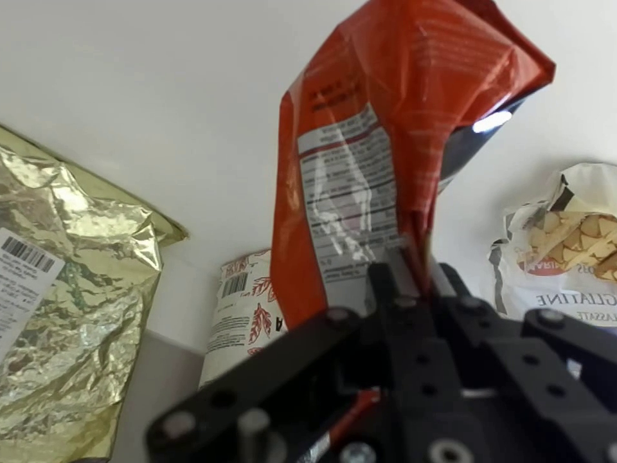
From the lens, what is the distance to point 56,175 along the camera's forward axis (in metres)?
0.44

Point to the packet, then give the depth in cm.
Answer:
(344, 173), 16.4 cm

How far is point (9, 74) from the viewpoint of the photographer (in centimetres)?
38.1

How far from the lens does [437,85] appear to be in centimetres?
13.9

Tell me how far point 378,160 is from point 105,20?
270 mm

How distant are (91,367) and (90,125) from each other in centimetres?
22.0

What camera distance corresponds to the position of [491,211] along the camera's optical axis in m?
0.43

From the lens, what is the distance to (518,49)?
13.9 centimetres

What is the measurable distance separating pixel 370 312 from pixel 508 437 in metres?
0.06

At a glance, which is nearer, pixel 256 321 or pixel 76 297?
pixel 76 297

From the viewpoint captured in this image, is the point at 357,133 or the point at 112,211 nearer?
the point at 357,133

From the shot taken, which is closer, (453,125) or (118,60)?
(453,125)

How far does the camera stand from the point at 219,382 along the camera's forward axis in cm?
9.7

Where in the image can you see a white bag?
(243, 314)

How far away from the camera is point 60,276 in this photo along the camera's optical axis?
0.43 metres

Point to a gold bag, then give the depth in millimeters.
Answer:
(75, 308), 436 millimeters

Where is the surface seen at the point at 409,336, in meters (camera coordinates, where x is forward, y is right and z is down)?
(0.107, 0.023, 0.024)

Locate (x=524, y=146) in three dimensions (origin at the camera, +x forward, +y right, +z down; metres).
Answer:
(0.362, 0.168, -0.066)

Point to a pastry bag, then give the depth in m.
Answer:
[616, 244], 0.388 m

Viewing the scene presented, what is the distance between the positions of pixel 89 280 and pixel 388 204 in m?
0.38

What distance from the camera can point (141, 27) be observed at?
1.090ft
